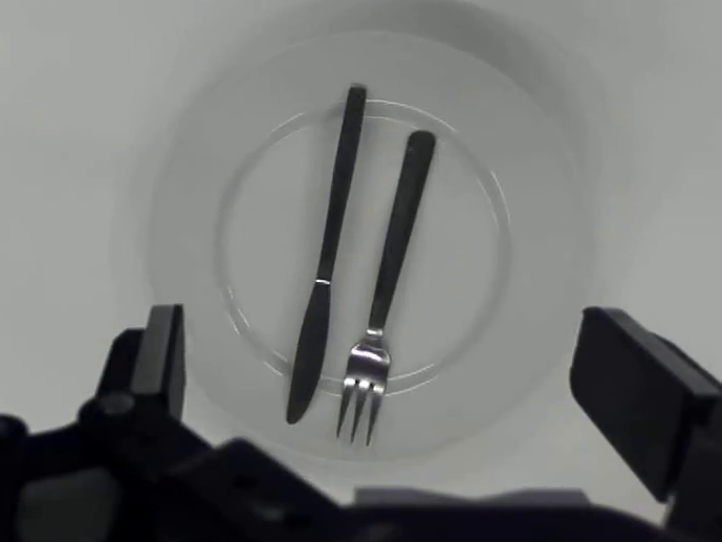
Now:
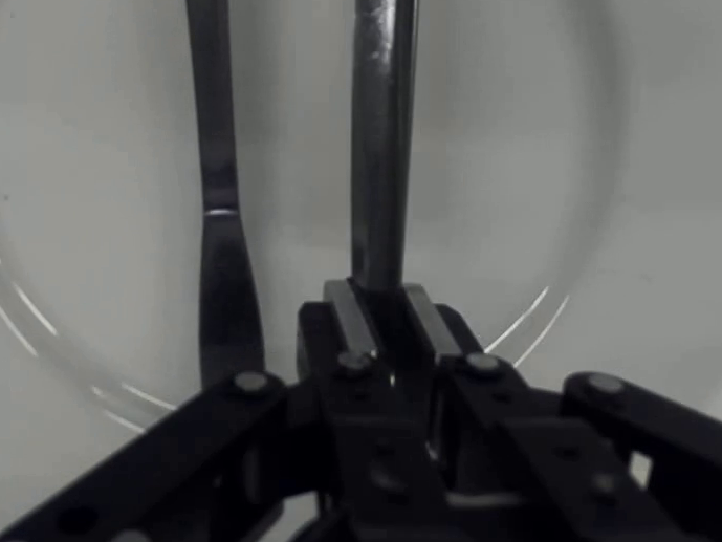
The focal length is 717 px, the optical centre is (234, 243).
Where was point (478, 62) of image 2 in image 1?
[455, 243]
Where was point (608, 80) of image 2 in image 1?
[509, 265]
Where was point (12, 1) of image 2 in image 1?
[261, 170]
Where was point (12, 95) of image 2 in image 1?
[251, 208]
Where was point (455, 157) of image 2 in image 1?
[435, 281]
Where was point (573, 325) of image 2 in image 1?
[470, 366]
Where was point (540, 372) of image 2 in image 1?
[451, 383]
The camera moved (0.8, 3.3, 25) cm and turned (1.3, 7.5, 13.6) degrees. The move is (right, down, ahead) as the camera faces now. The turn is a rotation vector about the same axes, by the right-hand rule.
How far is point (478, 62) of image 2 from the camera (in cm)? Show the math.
In image 1: (455, 243)
Lens distortion: small
With the camera's turn undone = (455, 243) rotated by (-1.3, -7.5, -13.6) degrees = (352, 219)
Disparity in y = 219 − 62 = 157 px
Pixels from centre = 219 − 243 = -24 px
Depth = (focal length × move down − pixels from centre × move ahead) / disparity = (717 × 3.3 − (-24) × 25) / 157 = (2366.1 − (-600)) / 157 = 2966.1 / 157 = 18.9 cm
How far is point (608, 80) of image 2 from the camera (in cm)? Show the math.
In image 1: (509, 265)
Lens distortion: small
With the camera's turn undone = (509, 265) rotated by (-1.3, -7.5, -13.6) degrees = (406, 228)
Disparity in x = 406 − 608 = -202 px
Pixels from centre = 406 − 234 = 172 px
Depth = (focal length × move right − pixels from centre × move ahead) / disparity = (717 × 0.8 − 172 × 25) / (-202) = (573.6 − 4300) / (-202) = -3726.4 / (-202) = 18.4 cm
